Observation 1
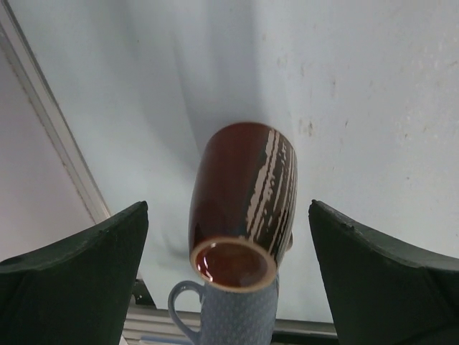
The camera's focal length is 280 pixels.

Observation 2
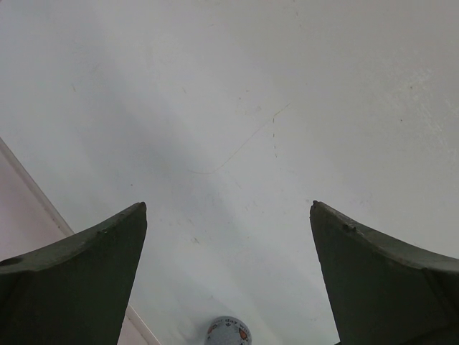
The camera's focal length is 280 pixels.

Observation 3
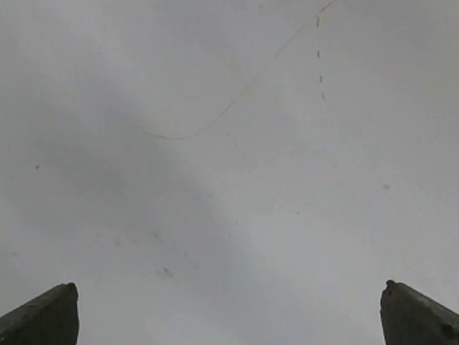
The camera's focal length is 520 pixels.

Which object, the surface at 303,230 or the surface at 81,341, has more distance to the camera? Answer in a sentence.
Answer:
It would be the surface at 81,341.
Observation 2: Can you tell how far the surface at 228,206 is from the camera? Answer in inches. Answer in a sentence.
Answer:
The camera is 15.6 inches from the surface at 228,206.
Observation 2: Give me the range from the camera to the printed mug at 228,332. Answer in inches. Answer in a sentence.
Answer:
It's 15.6 inches away.
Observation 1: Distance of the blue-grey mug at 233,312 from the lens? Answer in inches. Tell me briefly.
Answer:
Depth: 8.5 inches.
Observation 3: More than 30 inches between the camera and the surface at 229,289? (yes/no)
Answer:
No.
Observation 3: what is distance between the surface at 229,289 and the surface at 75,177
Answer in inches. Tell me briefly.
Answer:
Somewhere around 5.6 inches.
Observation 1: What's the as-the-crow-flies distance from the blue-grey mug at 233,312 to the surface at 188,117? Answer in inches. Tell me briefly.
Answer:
Just about 5.9 inches.
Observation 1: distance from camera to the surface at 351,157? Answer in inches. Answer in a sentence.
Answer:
That's 7.3 inches.
